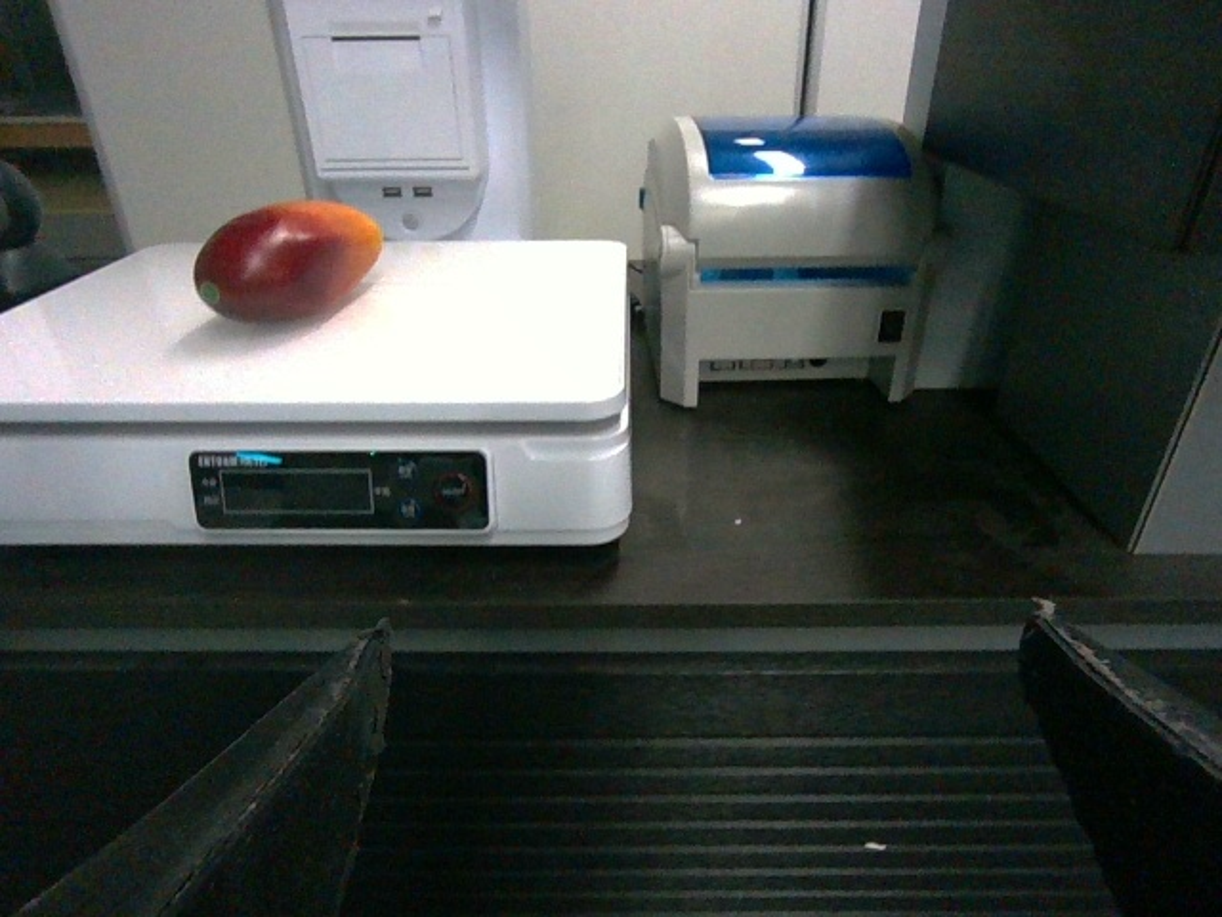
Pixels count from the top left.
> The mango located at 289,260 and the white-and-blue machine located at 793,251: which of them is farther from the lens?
The more distant is the white-and-blue machine.
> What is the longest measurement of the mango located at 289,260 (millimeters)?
Estimated 99 mm.
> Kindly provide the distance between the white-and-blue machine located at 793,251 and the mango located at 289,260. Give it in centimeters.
Roughly 28.7 cm in a straight line.
